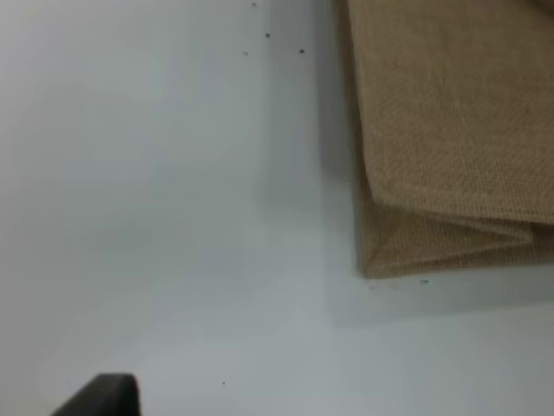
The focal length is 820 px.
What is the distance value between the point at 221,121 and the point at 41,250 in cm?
11.7

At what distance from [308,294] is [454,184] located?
0.09 meters

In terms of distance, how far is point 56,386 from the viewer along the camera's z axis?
37.8 centimetres

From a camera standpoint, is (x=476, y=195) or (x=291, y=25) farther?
(x=291, y=25)

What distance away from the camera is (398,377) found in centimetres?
37.8

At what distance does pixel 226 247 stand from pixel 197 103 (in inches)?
3.68

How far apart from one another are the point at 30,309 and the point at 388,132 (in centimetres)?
18.8

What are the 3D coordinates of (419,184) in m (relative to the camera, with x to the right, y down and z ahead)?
(0.064, -0.010, 0.365)

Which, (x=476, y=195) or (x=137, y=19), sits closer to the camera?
(x=476, y=195)

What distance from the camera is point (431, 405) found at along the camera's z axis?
0.37 meters

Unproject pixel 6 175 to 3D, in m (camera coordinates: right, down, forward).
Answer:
(-0.139, -0.017, 0.438)

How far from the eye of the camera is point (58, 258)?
0.41 metres

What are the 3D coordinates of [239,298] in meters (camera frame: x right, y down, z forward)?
(-0.018, 0.044, 0.400)

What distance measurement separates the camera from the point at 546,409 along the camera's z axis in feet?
1.21

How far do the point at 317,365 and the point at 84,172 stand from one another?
0.16 meters

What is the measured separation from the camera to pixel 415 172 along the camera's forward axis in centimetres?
36.8

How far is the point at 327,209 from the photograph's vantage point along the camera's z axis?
1.401 feet

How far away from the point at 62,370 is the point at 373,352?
142 mm

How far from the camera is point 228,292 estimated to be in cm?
40.2

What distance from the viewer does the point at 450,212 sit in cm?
35.9
